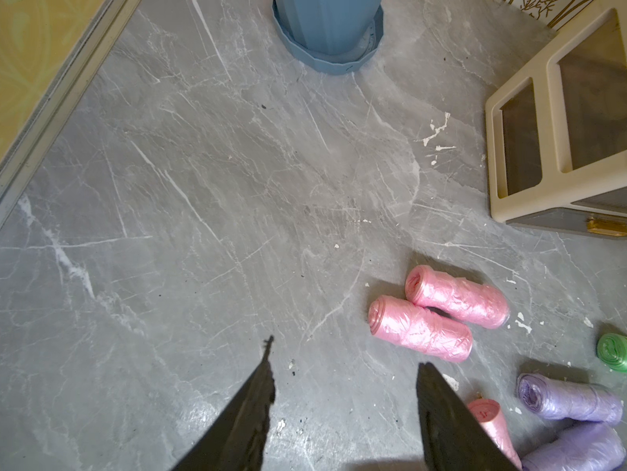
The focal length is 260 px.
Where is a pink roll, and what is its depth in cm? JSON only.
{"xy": [401, 322], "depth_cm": 24.4}
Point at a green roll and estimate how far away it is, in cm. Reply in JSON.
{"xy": [620, 350], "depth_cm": 30.1}
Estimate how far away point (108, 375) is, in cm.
21.7
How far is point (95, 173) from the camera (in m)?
0.241
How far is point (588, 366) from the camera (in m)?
0.318
